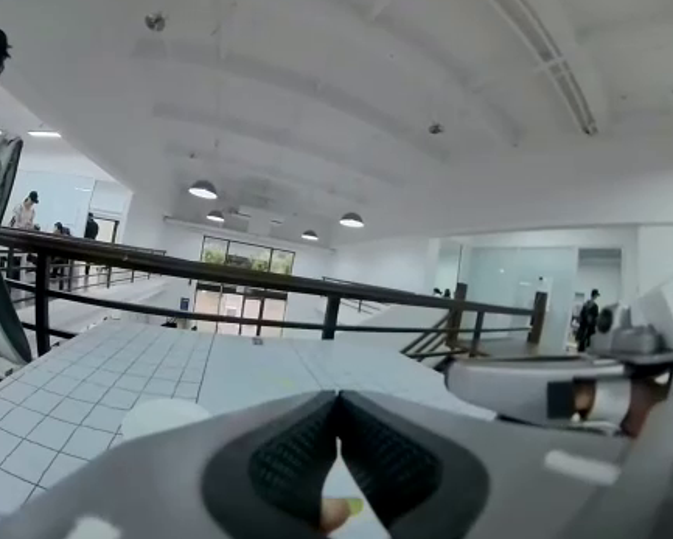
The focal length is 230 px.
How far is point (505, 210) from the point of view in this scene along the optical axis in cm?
299.7

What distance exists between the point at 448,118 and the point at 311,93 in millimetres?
1954

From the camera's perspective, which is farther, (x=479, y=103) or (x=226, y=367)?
(x=479, y=103)

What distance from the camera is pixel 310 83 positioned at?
262.2 cm

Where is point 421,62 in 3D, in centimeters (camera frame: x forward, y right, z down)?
(202.6, 95.5, -230.2)

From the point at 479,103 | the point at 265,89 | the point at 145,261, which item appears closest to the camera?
the point at 145,261

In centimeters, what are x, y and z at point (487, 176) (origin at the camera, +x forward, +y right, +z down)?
(326.2, 242.4, -150.6)

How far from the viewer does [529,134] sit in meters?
2.557

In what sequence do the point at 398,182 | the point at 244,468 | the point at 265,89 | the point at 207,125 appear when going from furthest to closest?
the point at 398,182
the point at 207,125
the point at 265,89
the point at 244,468

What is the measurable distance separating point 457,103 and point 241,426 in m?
3.648

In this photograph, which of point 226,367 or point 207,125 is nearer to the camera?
point 226,367

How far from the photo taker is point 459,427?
58mm

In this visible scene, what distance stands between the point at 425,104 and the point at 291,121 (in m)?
2.055

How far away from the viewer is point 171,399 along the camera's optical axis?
34.8cm

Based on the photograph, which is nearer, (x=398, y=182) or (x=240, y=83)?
(x=240, y=83)

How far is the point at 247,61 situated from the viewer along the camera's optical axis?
2.253 metres

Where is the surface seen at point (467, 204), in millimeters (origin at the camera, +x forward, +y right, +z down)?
(3542, 2168, -1090)

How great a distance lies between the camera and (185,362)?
0.521 meters

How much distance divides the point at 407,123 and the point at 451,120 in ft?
2.105

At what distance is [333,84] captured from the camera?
102.98 inches

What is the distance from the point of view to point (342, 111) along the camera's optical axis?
119.29 inches

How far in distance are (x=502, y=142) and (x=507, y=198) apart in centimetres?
87.1

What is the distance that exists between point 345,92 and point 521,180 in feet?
9.188
